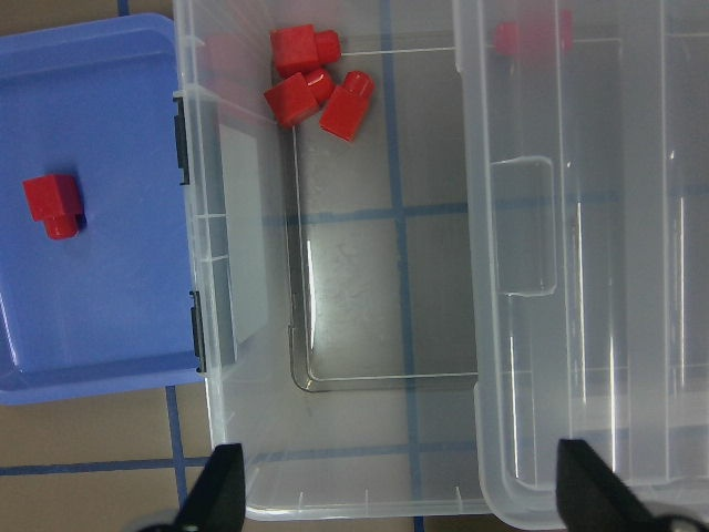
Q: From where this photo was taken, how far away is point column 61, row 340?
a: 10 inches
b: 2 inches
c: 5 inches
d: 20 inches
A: d
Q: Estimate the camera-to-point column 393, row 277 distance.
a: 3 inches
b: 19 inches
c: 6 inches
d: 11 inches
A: b
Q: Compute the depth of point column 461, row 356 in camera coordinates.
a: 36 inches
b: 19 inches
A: b
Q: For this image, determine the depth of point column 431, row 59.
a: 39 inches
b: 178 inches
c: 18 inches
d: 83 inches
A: c
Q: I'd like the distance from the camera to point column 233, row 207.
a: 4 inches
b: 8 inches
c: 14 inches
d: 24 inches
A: c
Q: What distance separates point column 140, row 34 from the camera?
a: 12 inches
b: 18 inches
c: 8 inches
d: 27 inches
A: b
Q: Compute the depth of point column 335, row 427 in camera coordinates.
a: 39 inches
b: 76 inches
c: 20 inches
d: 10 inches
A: c
